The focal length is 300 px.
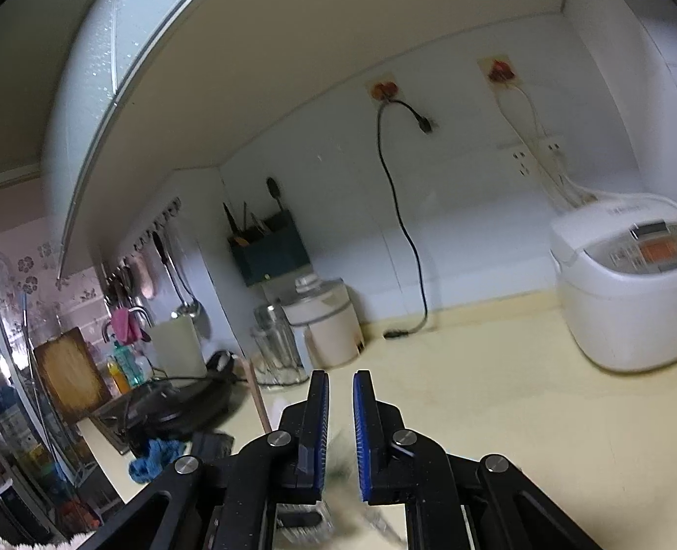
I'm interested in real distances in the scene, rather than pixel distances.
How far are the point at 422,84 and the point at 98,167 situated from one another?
78.0 cm

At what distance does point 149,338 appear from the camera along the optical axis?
1.22m

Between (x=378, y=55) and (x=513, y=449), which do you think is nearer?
(x=513, y=449)

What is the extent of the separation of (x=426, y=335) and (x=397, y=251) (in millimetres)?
214

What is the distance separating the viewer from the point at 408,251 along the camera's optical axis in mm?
713

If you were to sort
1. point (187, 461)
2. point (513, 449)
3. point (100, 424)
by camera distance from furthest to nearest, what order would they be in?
1. point (100, 424)
2. point (513, 449)
3. point (187, 461)

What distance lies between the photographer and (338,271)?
82.2cm

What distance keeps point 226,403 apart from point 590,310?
0.74m

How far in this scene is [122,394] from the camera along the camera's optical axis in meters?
1.15

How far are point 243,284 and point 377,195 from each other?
0.48 meters

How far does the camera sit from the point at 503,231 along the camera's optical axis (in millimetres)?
589

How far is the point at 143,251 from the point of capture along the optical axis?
3.233 feet

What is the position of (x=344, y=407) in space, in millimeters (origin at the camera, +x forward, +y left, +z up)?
(521, -11, -246)

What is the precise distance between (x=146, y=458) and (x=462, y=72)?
108.7cm

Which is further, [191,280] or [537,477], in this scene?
[191,280]

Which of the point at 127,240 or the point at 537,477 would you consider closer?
the point at 537,477

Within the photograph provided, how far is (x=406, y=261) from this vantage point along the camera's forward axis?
723 millimetres

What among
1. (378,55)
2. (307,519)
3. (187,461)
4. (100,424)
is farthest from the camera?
(100,424)

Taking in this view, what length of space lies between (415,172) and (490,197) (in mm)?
180

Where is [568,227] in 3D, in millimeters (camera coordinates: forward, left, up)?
(356, -346, 81)

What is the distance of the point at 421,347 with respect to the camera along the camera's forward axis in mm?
647

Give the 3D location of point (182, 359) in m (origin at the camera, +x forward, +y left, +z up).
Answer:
(0.655, 0.390, -0.203)

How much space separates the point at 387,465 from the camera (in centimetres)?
6.8
